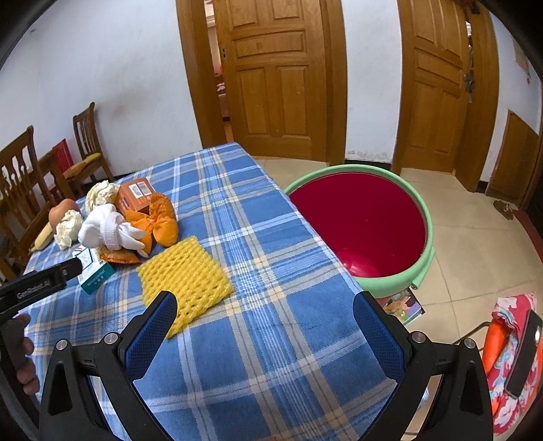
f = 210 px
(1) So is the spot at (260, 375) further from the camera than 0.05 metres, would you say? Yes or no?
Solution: Yes
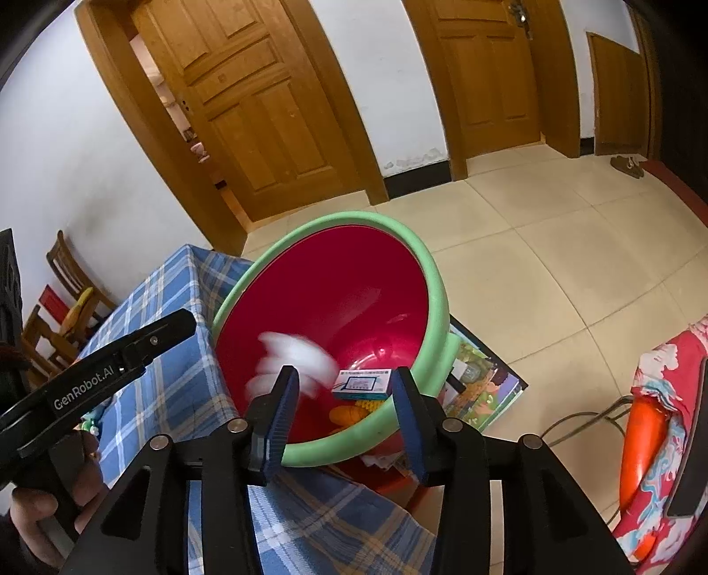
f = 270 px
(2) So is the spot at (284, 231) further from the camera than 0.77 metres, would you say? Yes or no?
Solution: Yes
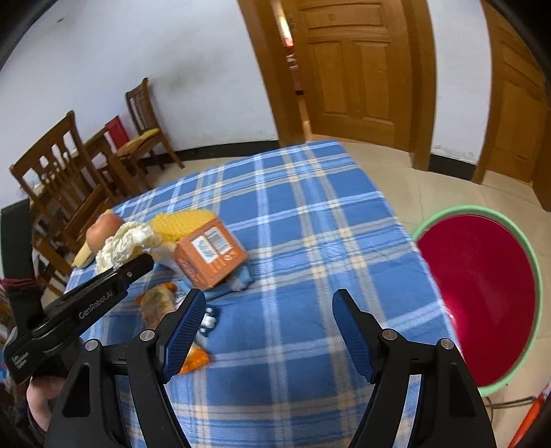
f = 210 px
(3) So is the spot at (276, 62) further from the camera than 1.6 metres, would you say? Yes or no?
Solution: No
